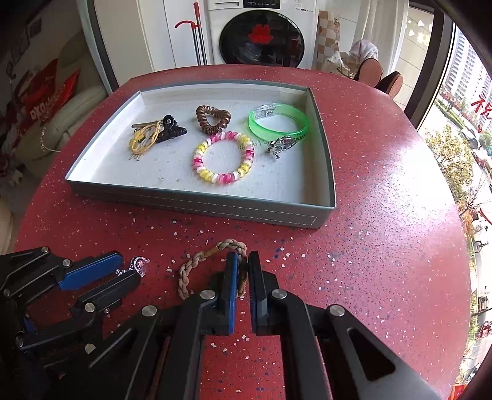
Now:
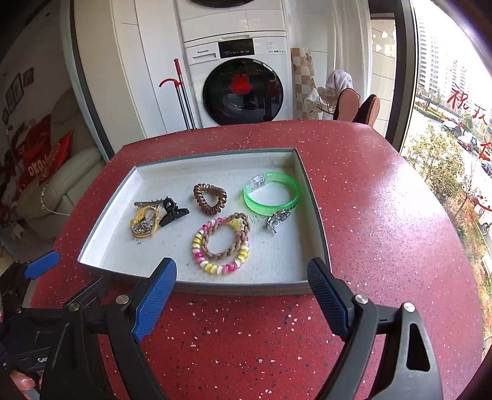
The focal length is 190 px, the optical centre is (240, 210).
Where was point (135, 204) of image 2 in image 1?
[133, 126]
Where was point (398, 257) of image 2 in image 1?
[403, 218]
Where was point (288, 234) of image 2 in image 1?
[291, 164]
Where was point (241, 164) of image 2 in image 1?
[251, 94]
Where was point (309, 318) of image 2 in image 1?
[303, 255]
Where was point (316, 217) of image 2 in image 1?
[324, 152]
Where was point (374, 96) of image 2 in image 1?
[397, 73]
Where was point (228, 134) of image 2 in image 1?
[240, 71]
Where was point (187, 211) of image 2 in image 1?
[185, 131]
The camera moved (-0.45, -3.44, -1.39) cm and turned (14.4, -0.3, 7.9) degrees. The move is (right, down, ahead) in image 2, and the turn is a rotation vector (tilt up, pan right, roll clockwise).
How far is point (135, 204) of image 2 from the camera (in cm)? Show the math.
In image 1: (133, 126)
Lens distortion: too large to triangulate
Estimated depth ≈ 25.9 cm
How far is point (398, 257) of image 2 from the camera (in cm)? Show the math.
In image 1: (403, 218)
Lens distortion: too large to triangulate
Estimated depth ≈ 16.3 cm
